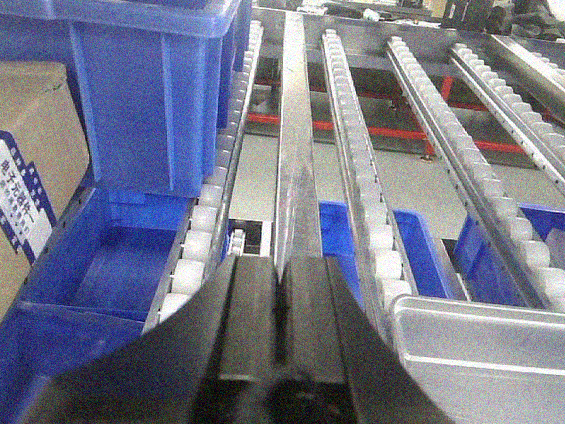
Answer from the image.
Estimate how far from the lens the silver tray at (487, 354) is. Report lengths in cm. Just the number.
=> 31.6
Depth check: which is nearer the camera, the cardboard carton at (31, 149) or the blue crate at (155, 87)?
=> cardboard carton
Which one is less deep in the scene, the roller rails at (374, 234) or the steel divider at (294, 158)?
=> roller rails
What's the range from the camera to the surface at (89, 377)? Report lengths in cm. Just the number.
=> 6.1
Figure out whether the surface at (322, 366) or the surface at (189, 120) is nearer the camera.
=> surface at (322, 366)
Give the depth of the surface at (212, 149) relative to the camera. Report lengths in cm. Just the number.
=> 41.7
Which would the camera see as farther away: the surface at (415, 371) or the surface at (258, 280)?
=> surface at (415, 371)
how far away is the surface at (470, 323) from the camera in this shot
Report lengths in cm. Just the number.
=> 32.7
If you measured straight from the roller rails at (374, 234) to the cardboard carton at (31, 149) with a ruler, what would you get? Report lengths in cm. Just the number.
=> 27.6
